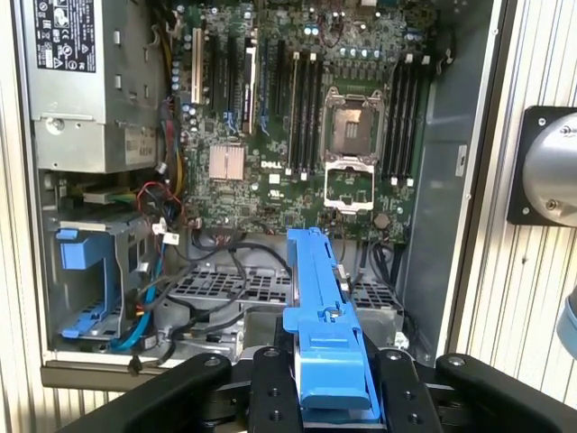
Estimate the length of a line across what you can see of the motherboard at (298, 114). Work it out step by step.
Real size: about 32.1 cm
Edge pixels: (177, 107), (423, 122)
Size in the image = sqrt((423 - 177)^2 + (122 - 107)^2) = 246 px
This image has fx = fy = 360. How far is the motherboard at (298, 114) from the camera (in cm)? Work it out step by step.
Distance = focal length * real size / size in the image = 360 * 32.1 / 246 = 47.0 cm
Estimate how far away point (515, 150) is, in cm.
49.7
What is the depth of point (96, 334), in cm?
38.1
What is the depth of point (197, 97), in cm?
44.6
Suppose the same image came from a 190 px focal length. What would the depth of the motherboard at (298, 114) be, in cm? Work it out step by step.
Distance = focal length * real size / size in the image = 190 * 32.1 / 246 = 24.8 cm
